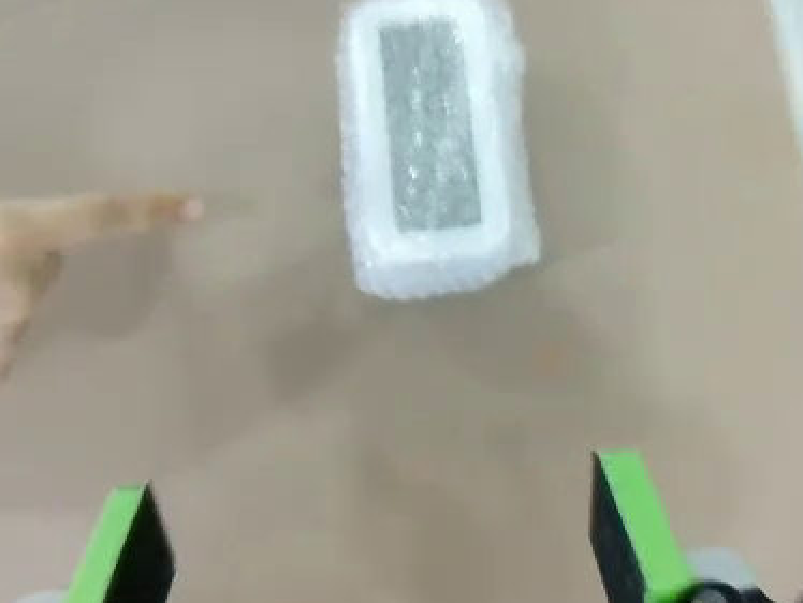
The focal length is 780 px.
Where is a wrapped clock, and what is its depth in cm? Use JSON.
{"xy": [436, 136], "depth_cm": 36.6}
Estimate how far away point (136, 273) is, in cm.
45.8
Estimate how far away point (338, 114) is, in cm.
43.8
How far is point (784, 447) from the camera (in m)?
0.400
